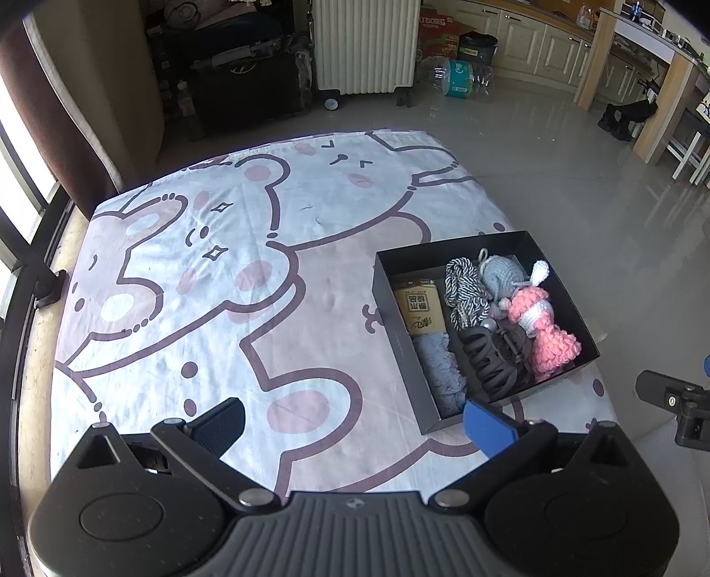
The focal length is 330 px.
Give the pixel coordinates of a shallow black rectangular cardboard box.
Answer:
(400, 311)

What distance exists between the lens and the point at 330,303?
370mm

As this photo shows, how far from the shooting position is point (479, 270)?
0.358 m

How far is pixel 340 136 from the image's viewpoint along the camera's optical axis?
0.545 meters

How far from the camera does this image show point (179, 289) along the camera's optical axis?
37.7 centimetres

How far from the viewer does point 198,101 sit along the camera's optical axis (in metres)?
0.763

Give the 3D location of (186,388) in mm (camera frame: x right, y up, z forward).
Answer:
(-179, -69, 318)

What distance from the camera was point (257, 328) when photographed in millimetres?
353

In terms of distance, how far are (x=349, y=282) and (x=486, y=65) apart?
130.9cm

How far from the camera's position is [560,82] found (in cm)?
136.0

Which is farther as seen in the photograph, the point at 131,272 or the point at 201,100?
the point at 201,100

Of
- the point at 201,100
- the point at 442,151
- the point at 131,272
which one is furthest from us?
the point at 201,100

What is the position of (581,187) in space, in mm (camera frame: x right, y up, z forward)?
(735, 438, 812)

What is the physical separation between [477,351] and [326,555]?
303 mm

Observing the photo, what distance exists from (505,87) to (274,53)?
121.5cm

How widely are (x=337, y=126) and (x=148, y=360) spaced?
894 mm

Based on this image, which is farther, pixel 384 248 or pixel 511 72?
pixel 511 72

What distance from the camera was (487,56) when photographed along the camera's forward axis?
104.1cm
